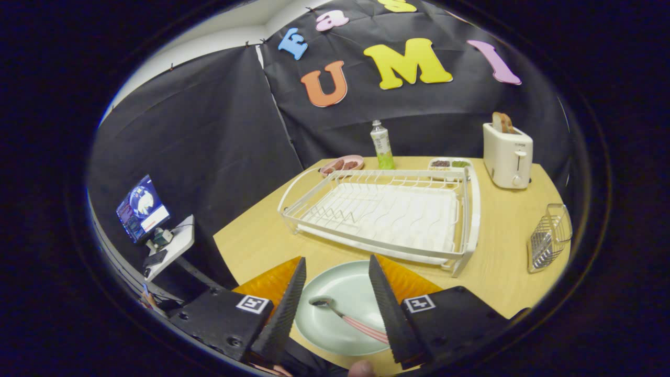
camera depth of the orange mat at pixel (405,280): 9.6 centimetres
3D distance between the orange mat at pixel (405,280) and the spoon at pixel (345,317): 17.8 centimetres
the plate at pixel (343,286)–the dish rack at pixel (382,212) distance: 23.3 centimetres
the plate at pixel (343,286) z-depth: 25.0 centimetres
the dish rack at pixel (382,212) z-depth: 41.6 centimetres
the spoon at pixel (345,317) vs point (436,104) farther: Point (436,104)
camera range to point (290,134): 103.0 centimetres
